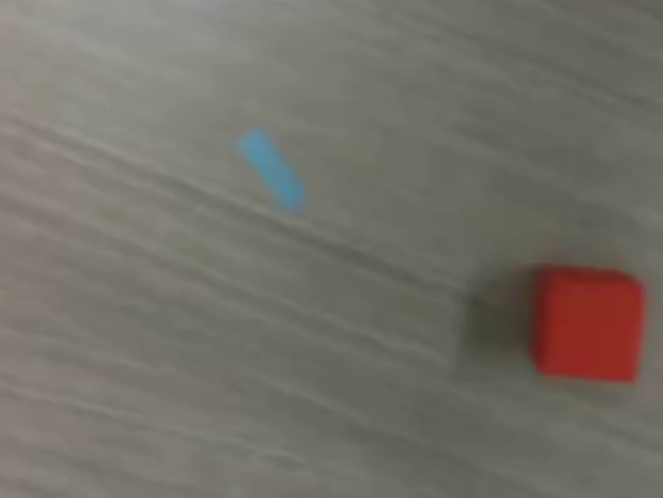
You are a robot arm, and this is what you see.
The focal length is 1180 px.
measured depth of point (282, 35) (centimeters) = 31.5
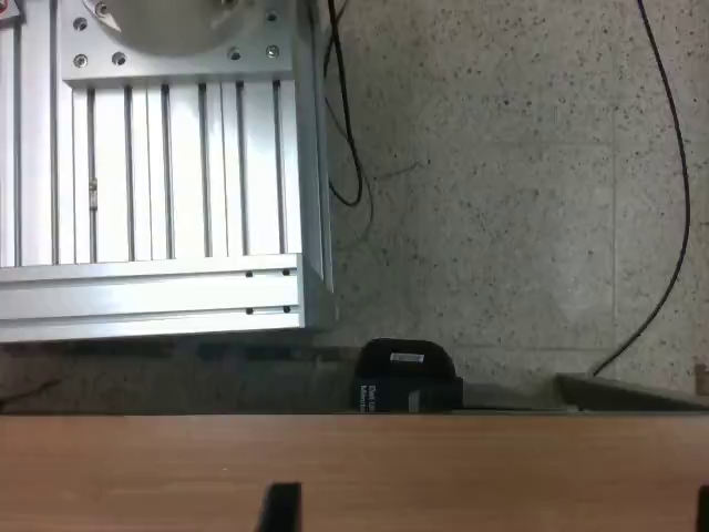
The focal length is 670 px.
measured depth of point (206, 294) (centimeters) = 53.1
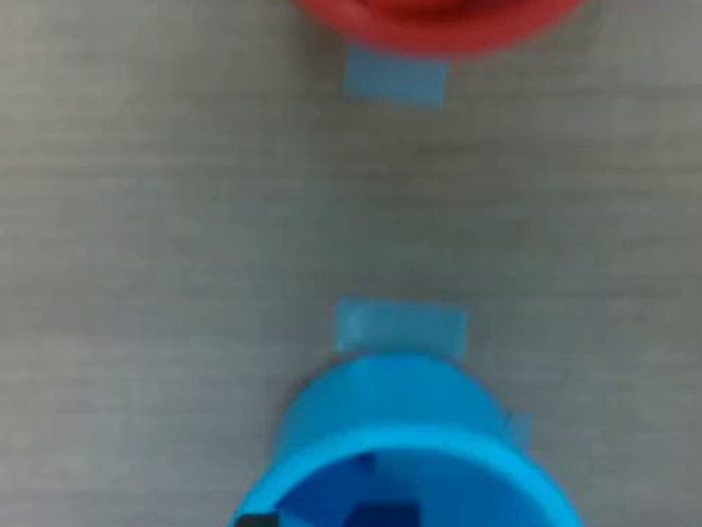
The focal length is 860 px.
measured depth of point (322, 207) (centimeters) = 27.6
